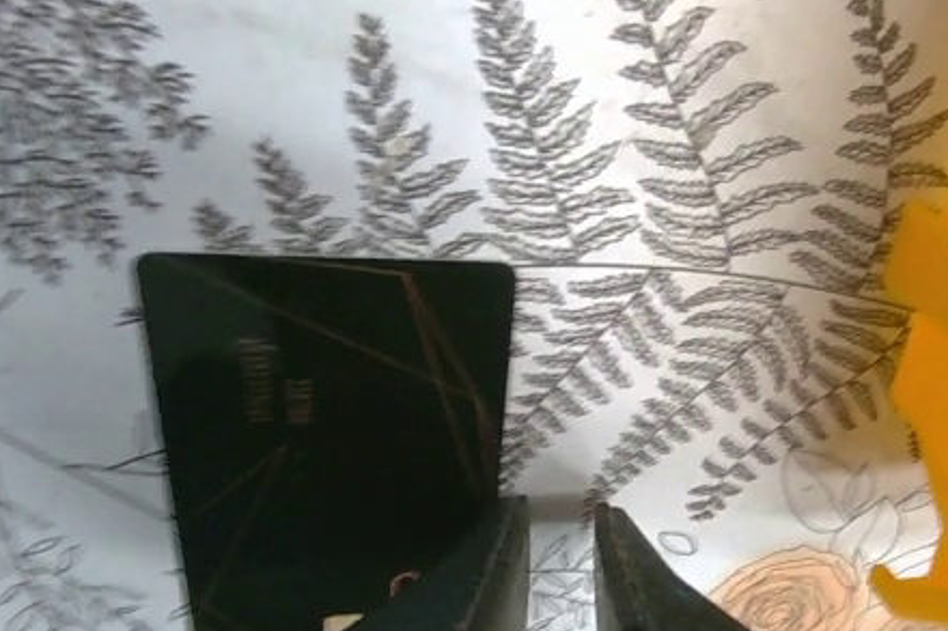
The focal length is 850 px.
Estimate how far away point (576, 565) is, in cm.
16.2
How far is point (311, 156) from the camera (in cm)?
11.3
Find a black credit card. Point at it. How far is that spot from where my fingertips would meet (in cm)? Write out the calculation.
Where the fingertips would meet: at (557, 523), depth: about 14.9 cm
Black credit card: at (332, 390), depth: about 13.2 cm
Forward = object depth - fingertip depth = 13.2 - 14.9 = -1.7 cm
Right of the fingertips: about -3.5 cm
Down from the fingertips: about -2.3 cm
Straight-line distance = sqrt(forward^2 + right^2 + down^2) = sqrt((-1.7)^2 + (-3.5)^2 + (-2.3)^2) = 4.5 cm
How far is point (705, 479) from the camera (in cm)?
15.7
